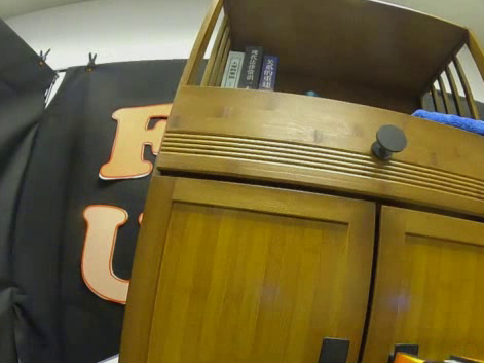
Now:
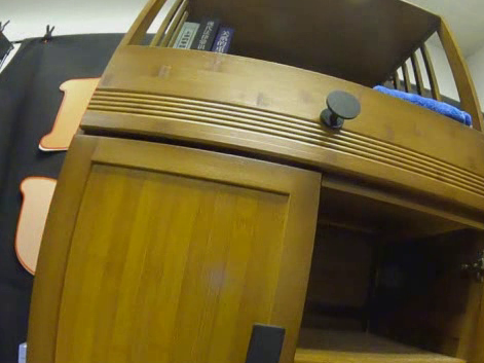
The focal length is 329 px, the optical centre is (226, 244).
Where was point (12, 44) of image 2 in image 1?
[57, 73]
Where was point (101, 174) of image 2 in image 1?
[181, 212]
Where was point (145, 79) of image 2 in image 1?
[211, 121]
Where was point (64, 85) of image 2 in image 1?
[116, 114]
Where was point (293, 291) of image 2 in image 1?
[356, 309]
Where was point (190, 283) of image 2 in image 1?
[267, 305]
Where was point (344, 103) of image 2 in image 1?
[392, 136]
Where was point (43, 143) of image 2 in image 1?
[103, 172]
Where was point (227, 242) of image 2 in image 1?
[298, 268]
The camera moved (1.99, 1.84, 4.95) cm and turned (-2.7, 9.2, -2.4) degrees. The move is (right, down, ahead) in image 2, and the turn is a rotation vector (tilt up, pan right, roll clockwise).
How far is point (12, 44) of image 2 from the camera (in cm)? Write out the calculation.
Same point in image 1: (57, 73)
Lens distortion: too large to triangulate
Estimated depth ≈ 90.5 cm
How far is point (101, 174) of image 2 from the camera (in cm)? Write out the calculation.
Same point in image 1: (181, 212)
Lens distortion: too large to triangulate
Estimated depth ≈ 32.3 cm
